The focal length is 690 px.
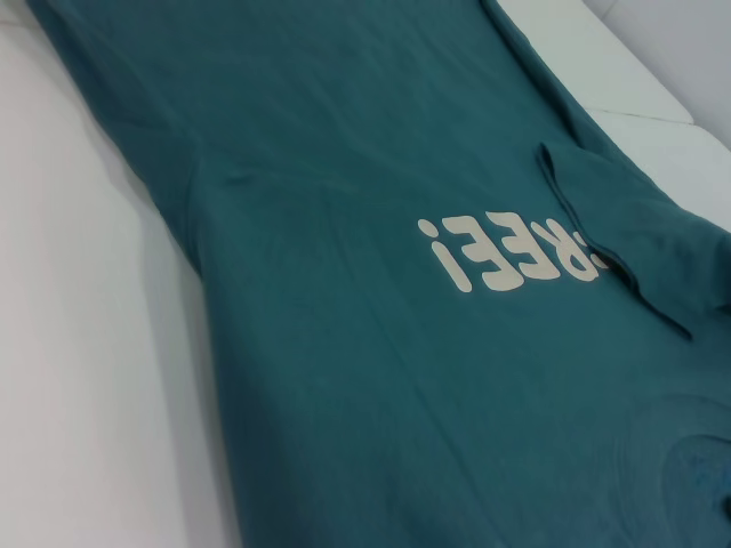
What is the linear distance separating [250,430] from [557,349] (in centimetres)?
18.6

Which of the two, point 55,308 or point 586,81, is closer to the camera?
point 55,308

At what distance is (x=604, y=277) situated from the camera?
440mm

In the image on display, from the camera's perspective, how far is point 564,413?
327mm

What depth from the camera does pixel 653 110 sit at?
2.488 ft

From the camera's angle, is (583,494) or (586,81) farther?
(586,81)

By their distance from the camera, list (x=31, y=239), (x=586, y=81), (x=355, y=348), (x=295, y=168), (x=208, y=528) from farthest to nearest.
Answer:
(x=586, y=81), (x=295, y=168), (x=355, y=348), (x=31, y=239), (x=208, y=528)

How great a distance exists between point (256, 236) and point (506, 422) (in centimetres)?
13.5

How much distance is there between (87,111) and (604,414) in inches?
10.95

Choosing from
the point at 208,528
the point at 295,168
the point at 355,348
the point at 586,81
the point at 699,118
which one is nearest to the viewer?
the point at 208,528

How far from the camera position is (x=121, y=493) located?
0.673 ft

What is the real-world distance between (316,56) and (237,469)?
0.967 ft

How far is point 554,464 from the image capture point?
0.300m

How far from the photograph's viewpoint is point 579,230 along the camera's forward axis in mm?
465

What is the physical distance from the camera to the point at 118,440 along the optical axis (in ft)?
0.705

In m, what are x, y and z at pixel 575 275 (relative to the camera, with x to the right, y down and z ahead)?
(0.131, -0.002, 0.421)

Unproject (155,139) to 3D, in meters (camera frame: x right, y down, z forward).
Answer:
(-0.089, -0.061, 0.310)

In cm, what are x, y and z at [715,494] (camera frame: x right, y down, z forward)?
(17.6, 10.7, 34.5)

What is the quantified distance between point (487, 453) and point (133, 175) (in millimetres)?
186

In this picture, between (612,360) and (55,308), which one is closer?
(55,308)

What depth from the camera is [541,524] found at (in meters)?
0.273

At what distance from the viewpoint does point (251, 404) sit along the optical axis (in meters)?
0.242

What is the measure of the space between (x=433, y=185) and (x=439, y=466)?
0.191 meters
